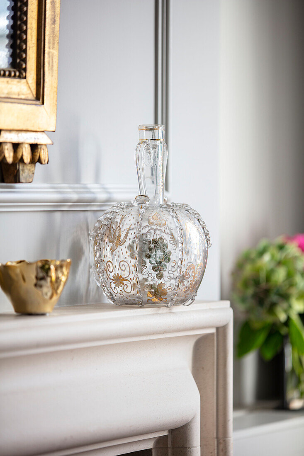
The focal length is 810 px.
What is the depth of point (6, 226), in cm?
101.7
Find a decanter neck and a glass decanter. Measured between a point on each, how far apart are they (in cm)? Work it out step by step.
Decanter neck: pixel (151, 162), depth: about 106.1 cm
Glass decanter: pixel (150, 238), depth: about 101.1 cm
Offset in the image plane: about 9.9 cm
Depth offset = 106.1 - 101.1 = 5.0 cm
Total distance = sqrt(offset in the image plane^2 + depth offset^2) = sqrt(9.9^2 + 5.0^2) = 11.1 cm
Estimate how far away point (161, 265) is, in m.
1.008
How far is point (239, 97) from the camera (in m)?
1.720
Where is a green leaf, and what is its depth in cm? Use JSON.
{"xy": [251, 338], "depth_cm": 162.9}
